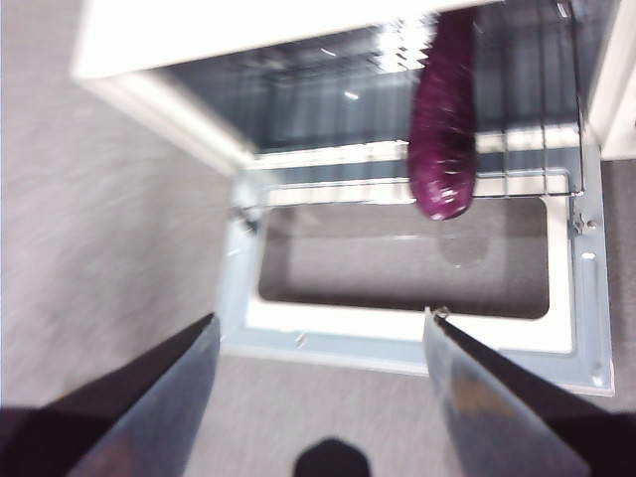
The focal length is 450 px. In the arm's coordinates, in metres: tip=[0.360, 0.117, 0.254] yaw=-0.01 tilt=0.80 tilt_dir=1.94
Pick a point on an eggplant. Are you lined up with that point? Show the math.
Eggplant: pixel (444, 129)
Going straight down, the gripper lands at: (433, 375)
Error right in the picture ≈ 0.033 m
Error up in the picture ≈ 0.127 m
Picture right, in the arm's axes = (cos(yaw), sin(yaw)) = (cos(-0.01), sin(-0.01)) = (1.000, -0.010)
Picture up, in the arm's axes = (-sin(yaw), cos(yaw)) = (0.010, 1.000)
Move = error right * picture right + error up * picture up = 0.033 * (1.000, -0.010) + 0.127 * (0.010, 1.000) = (0.034, 0.127) m
Target = tip + move = (0.360, 0.117) + (0.034, 0.127) = (0.394, 0.244) m
Distance to move = sqrt(0.034^2 + 0.127^2) = 0.131 m
Lined up (within 0.02 m)? 0.131 >= 0.02, so no
